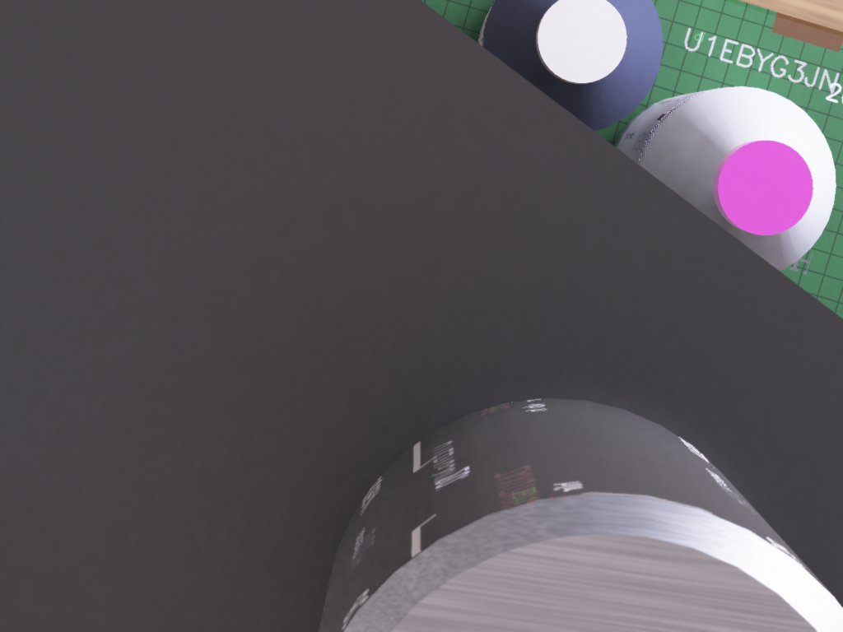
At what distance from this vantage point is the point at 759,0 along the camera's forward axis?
5.015 ft

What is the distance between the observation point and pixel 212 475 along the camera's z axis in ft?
1.24

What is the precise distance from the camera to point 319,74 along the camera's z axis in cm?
37.3

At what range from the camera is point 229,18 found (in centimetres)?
37.2

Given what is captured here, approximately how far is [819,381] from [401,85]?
8.4 cm

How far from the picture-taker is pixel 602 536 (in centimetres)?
26.7

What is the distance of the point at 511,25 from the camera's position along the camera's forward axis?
31.62 inches

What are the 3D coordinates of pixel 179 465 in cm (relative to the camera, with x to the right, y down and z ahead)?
(-4.0, 2.5, 37.7)

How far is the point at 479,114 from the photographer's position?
1.224 ft

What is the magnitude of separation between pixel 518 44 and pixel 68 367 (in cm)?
44.5

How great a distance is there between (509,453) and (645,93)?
51.7cm

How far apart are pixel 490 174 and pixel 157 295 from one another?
5.8cm

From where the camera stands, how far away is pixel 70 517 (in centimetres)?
37.8

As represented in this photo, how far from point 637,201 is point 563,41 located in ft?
1.33

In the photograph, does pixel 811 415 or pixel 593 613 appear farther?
pixel 811 415

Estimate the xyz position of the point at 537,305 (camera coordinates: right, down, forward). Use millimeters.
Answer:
(19, -2, 376)

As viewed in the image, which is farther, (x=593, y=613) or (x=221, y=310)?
(x=221, y=310)

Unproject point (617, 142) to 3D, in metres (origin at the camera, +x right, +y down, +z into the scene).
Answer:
(0.078, -0.069, 0.919)

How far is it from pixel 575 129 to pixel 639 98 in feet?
1.47

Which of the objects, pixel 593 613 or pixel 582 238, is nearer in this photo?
pixel 593 613

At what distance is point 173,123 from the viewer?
1.225 feet
